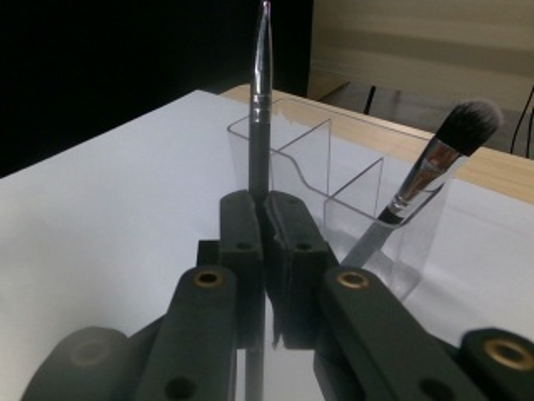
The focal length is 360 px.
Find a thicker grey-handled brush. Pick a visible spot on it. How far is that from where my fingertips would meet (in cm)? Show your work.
Where the fingertips would meet: pixel (255, 221), depth ≈ 11.2 cm
Thicker grey-handled brush: pixel (473, 121), depth ≈ 16.4 cm
Forward = object depth - fingertip depth = 16.4 - 11.2 = 5.2 cm
Right of the fingertips ≈ 10.4 cm
Down from the fingertips ≈ -4.2 cm
Distance = √(forward² + right² + down²) = √(5.2² + 10.4² + (-4.2)²) = 12.4 cm
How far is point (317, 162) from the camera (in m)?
0.251
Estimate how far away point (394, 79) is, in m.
1.433
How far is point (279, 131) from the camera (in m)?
0.275
